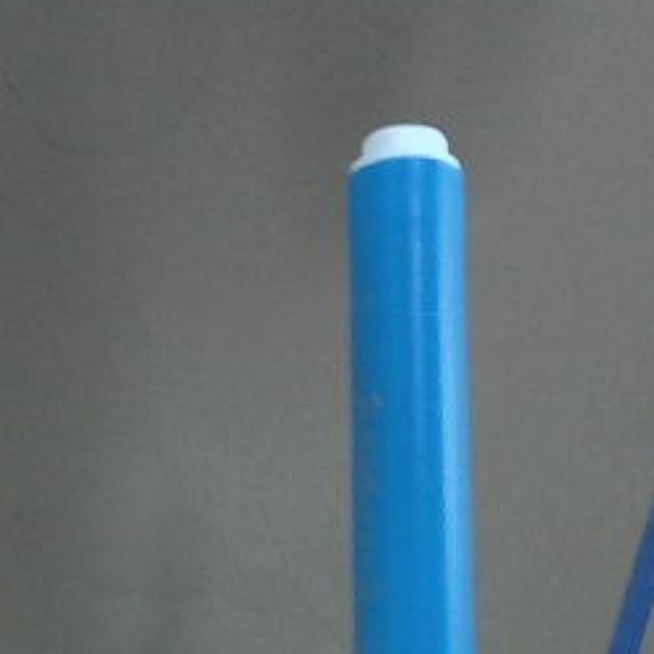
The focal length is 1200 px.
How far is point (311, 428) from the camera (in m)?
0.36
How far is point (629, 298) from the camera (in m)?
0.36
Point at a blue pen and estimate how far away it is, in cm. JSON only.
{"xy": [412, 535], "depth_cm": 15.4}
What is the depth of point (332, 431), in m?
0.36
